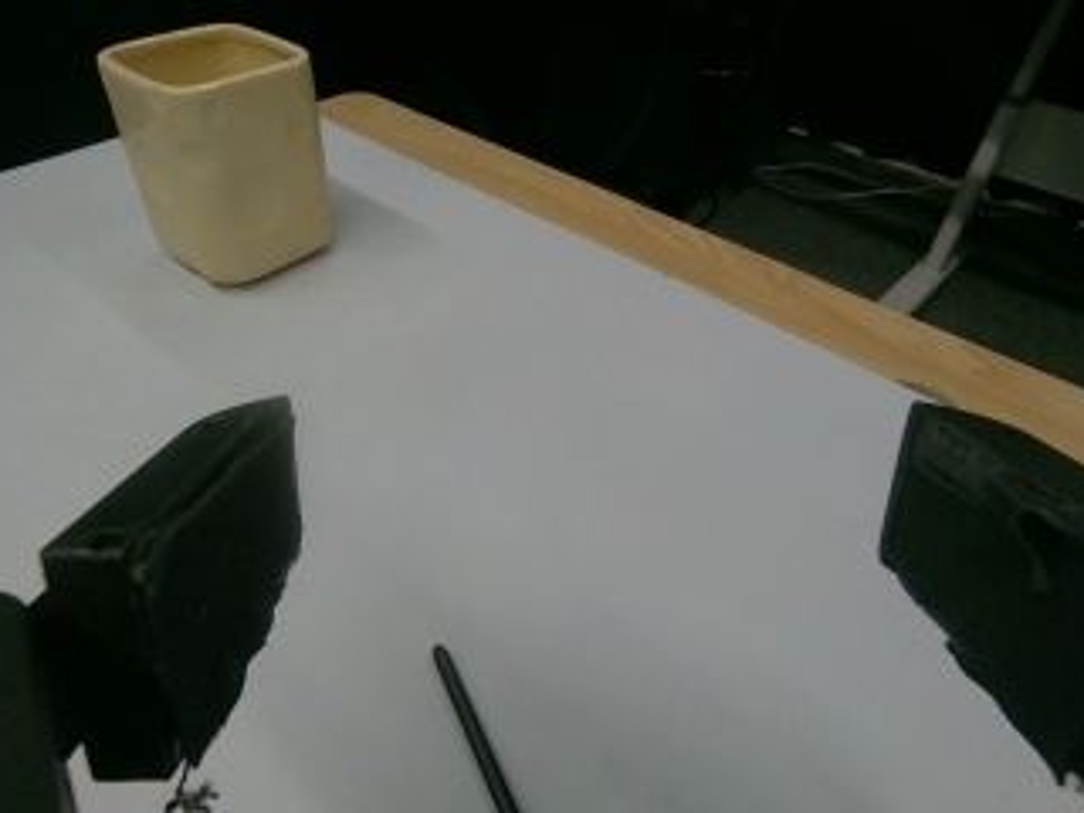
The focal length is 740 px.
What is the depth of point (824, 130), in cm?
201.5
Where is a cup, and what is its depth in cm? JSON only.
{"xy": [225, 225], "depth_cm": 37.3}
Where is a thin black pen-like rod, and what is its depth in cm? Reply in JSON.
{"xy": [472, 723], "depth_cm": 23.4}
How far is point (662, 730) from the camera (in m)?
0.237
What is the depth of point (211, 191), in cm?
35.8
